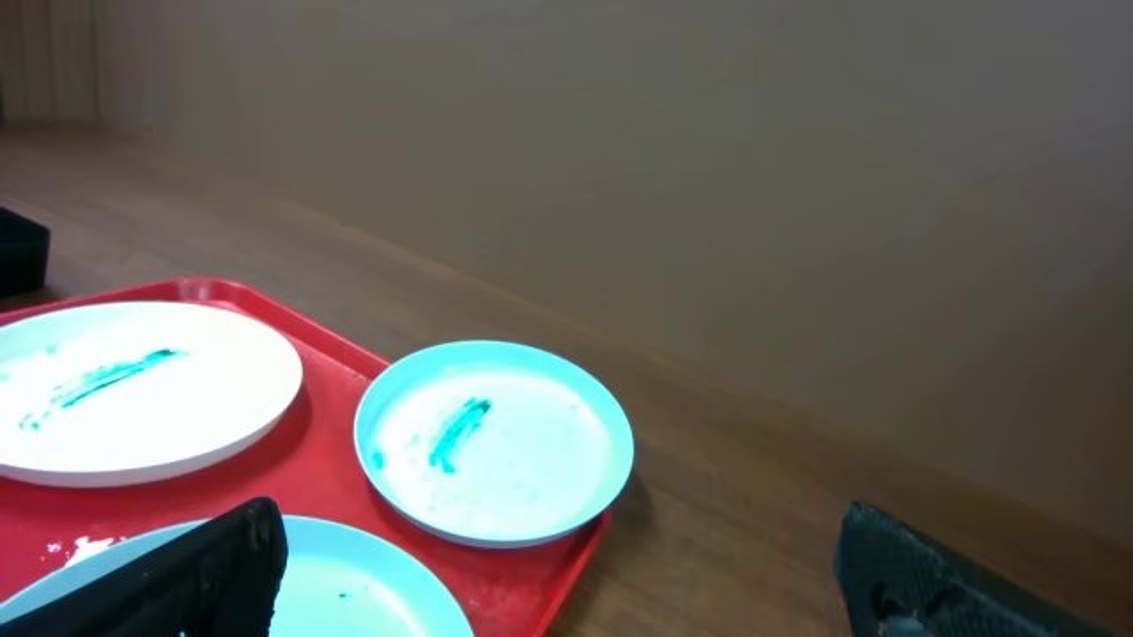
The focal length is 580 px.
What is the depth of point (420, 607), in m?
0.272
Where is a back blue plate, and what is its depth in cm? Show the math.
Position in the image: (496, 439)
Edge pixels: (356, 443), (632, 443)
Span in pixels = 632 - 356 = 276 px
Actual span ≈ 18.2 cm
Depth = focal length × actual span / span in pixels = 580 × 18.2 / 276 = 38.2 cm
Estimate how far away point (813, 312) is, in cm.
57.1
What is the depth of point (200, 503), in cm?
30.7
